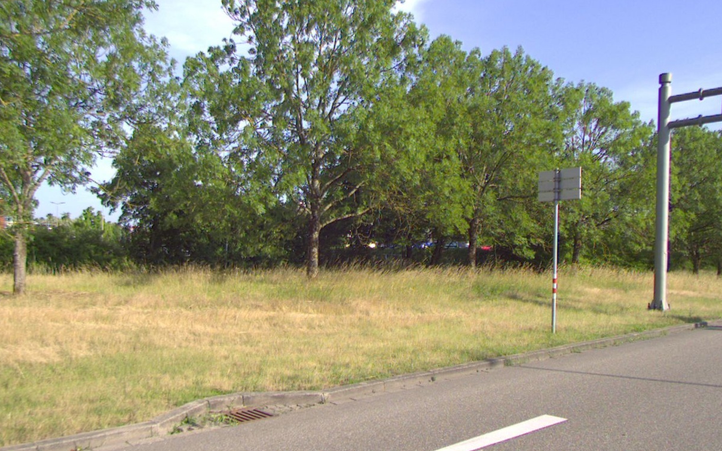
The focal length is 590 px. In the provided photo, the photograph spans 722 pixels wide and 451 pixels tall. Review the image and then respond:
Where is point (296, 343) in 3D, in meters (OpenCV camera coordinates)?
(-1.10, 1.91, 9.85)

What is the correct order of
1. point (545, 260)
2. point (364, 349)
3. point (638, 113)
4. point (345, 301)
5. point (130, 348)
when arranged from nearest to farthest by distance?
point (130, 348)
point (364, 349)
point (345, 301)
point (638, 113)
point (545, 260)

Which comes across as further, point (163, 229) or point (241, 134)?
point (163, 229)

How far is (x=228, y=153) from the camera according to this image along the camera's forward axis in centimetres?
1905

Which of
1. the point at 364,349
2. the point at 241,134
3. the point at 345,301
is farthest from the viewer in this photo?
the point at 241,134

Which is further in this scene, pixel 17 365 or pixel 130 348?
pixel 130 348

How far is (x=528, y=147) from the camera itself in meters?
24.8

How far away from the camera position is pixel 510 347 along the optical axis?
9.89 meters

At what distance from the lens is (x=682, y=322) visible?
1540 cm

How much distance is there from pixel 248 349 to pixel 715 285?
29.4m

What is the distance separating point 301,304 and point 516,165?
15.6m

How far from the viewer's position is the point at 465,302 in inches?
675

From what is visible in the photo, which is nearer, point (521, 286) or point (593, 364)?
point (593, 364)

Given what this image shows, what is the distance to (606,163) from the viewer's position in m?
34.9

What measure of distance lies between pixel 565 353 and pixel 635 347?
5.37 feet

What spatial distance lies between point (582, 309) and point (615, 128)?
1648 centimetres

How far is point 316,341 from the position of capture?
10078mm

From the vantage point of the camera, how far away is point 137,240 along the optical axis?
1129 inches

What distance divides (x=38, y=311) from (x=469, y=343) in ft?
25.9

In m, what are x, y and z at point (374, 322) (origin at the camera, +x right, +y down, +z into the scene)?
(0.28, 2.02, 12.87)

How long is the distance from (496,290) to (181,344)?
42.2 ft

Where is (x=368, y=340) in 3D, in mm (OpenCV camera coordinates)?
(123, 1995, 10672)

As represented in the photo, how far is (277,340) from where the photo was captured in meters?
10.1
